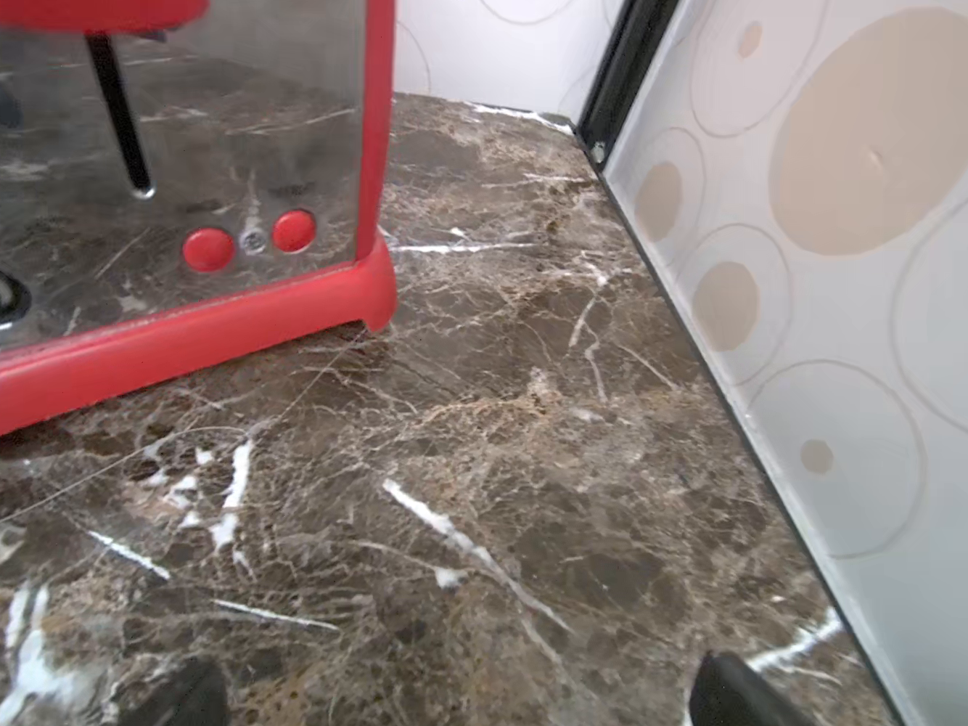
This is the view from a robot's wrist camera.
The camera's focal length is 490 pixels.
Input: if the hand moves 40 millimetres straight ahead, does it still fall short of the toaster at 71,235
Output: yes
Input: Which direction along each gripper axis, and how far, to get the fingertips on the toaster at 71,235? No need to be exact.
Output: left by 11 centimetres; up by 7 centimetres; forward by 7 centimetres
